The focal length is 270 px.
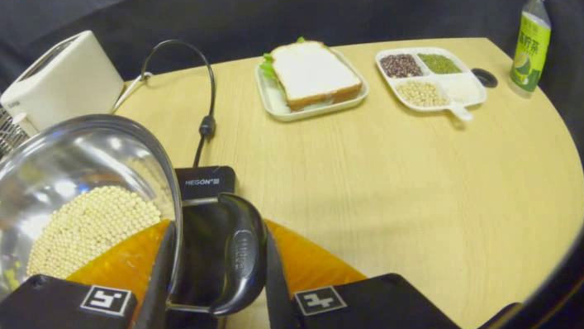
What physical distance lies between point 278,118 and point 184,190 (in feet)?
0.567

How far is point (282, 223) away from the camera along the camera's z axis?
264mm

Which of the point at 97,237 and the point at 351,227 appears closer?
the point at 97,237

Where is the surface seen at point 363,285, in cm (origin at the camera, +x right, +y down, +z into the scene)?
(2.9, 4.9, 8.3)

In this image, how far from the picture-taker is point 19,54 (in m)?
0.360

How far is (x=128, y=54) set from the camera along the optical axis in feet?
1.582

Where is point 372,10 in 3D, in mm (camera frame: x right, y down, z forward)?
(210, -367, 487)

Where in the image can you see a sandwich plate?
[310,78]

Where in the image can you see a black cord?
(207, 128)

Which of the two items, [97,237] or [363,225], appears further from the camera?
[363,225]

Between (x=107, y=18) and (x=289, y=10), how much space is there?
41.1cm

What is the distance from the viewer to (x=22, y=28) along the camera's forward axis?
30.7 cm

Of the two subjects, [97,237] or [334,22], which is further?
[334,22]

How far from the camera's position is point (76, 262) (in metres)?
0.158

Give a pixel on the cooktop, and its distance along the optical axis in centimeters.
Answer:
(205, 183), 23.5 centimeters

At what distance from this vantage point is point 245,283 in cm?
10.6

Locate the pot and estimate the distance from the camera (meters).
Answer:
[63, 181], 0.194 meters

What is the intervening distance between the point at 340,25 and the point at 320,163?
40.5 centimetres

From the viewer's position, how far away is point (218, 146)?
33.6 cm

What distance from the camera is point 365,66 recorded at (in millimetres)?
409

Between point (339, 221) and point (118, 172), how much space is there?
0.216 metres

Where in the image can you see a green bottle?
[531,40]
